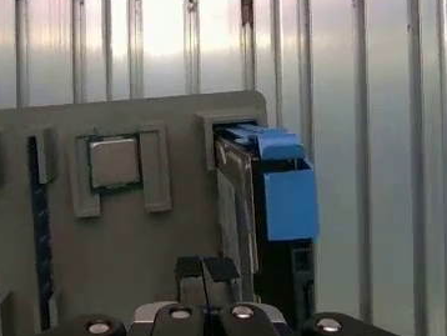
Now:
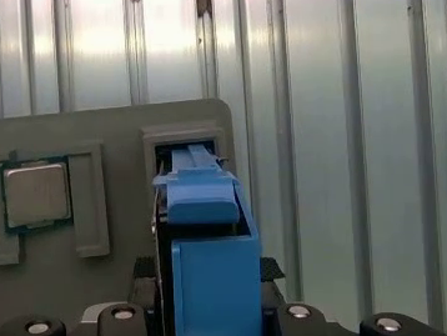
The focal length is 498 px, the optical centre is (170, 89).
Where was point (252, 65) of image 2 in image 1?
[283, 66]
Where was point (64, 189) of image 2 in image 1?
[135, 159]
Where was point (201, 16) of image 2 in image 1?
[244, 26]
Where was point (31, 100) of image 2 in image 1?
[108, 88]
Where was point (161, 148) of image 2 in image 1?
[216, 125]
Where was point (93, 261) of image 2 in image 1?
[157, 215]
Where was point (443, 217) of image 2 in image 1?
[429, 193]
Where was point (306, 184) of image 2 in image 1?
[322, 162]
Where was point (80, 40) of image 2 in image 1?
[148, 41]
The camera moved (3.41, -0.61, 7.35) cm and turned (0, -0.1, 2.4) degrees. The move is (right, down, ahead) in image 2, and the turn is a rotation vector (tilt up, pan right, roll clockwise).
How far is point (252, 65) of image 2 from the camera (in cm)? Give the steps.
Match in image 1: (283, 66)
Lens distortion: small
Without the rotation = (283, 66) rotated by (0, 0.1, -2.4) degrees = (283, 61)
Parallax in x = 283 - 252 = 31 px
Pixels from centre = 283 - 170 = 113 px
Depth = (focal length * move right - pixels from centre * move ahead) / parallax = (498 * 3.41 - 113 * 7.35) / 31 = (1698.18 - 830.55) / 31 = 867.63 / 31 = 28.0 cm
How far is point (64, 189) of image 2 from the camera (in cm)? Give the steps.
Match in image 1: (135, 159)
Lens distortion: small
Without the rotation = (135, 159) rotated by (0, 0.1, -2.4) degrees = (139, 160)
Parallax in x = 139 - 64 = 75 px
Pixels from centre = 139 - 170 = -31 px
Depth = (focal length * move right - pixels from centre * move ahead) / parallax = (498 * 3.41 - (-31) * 7.35) / 75 = (1698.18 - (-227.85)) / 75 = 1926.03 / 75 = 25.7 cm
